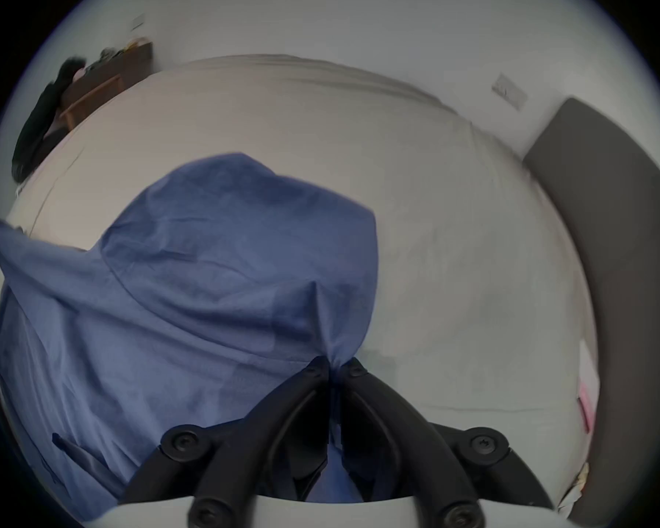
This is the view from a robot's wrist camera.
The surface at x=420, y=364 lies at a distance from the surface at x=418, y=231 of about 13 cm.
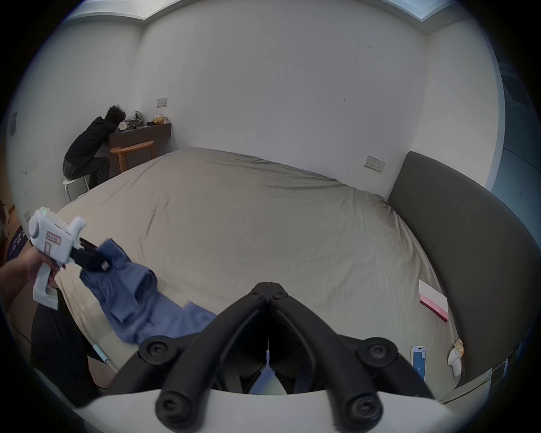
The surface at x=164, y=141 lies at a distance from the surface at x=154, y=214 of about 144 cm.
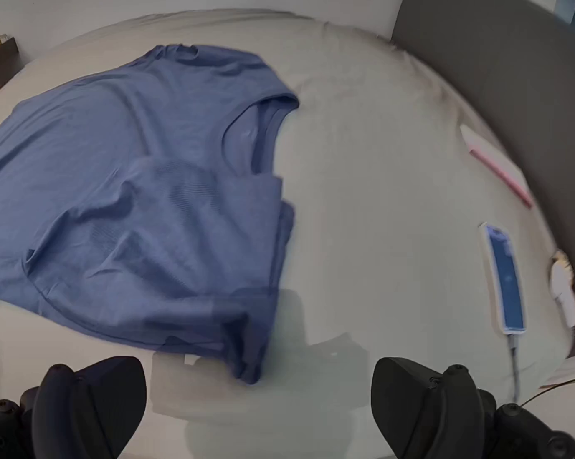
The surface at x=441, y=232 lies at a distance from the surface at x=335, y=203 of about 14 cm.
